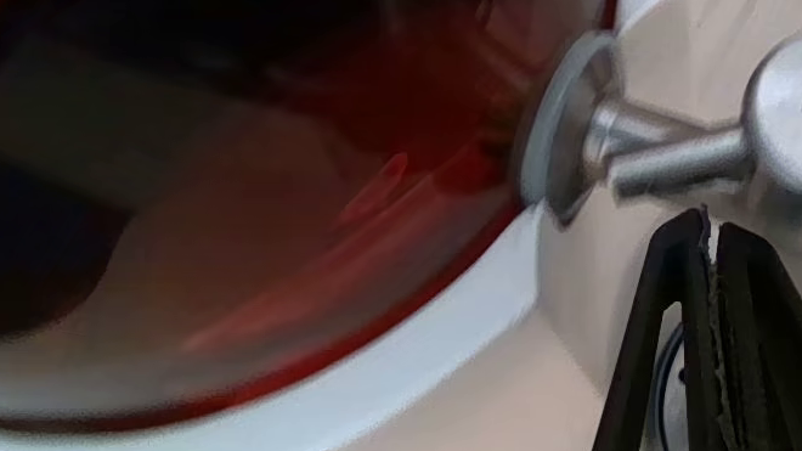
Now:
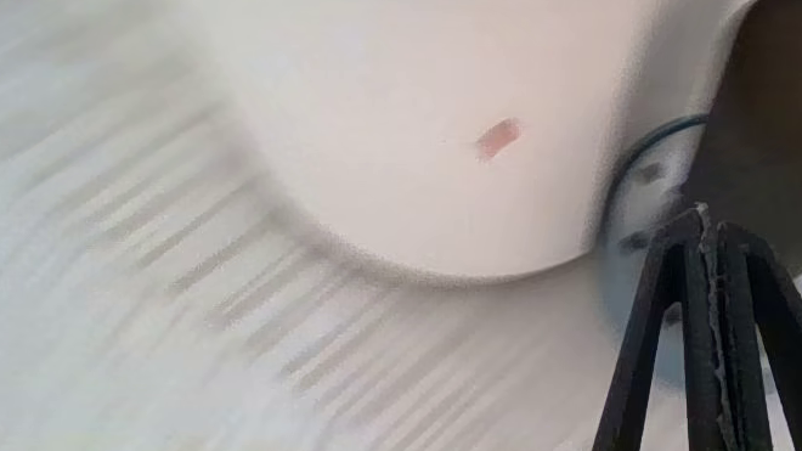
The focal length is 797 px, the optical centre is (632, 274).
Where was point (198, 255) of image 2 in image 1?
out of view
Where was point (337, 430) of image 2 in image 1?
out of view
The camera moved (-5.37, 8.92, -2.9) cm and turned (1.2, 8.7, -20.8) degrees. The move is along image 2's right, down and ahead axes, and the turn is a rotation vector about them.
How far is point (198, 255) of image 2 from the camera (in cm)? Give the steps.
Match in image 1: out of view, so can't triangulate
Depth ≈ 36.1 cm
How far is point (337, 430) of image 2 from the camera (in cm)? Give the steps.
Match in image 1: out of view, so can't triangulate
Depth ≈ 34.0 cm
